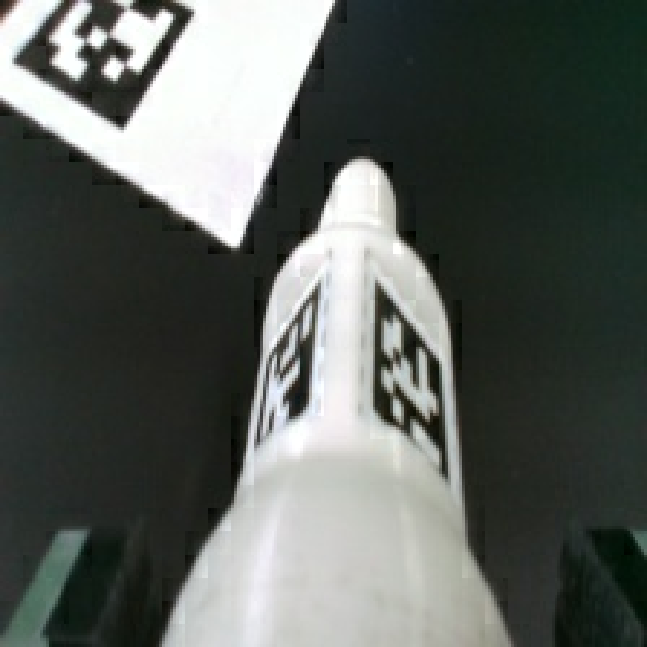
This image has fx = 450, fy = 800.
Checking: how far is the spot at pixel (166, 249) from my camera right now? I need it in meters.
approx. 0.147 m
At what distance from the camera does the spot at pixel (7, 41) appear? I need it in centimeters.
approx. 17.2 cm
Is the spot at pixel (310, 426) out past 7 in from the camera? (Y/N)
N
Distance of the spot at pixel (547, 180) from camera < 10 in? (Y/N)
Y
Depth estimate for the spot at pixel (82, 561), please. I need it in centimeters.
approx. 7.2 cm
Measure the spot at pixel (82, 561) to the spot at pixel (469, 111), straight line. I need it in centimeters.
approx. 16.8 cm
